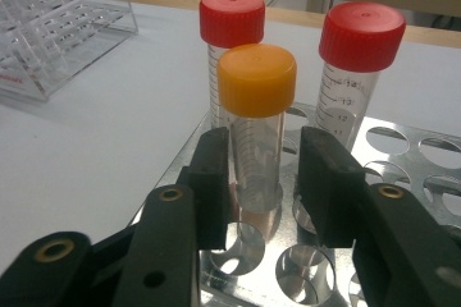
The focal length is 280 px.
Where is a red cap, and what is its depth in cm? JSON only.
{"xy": [364, 26], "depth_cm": 7.0}
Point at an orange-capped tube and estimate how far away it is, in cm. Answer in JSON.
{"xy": [256, 65], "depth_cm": 6.2}
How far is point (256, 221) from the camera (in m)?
0.09
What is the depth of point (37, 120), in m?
0.25
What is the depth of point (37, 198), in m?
0.20
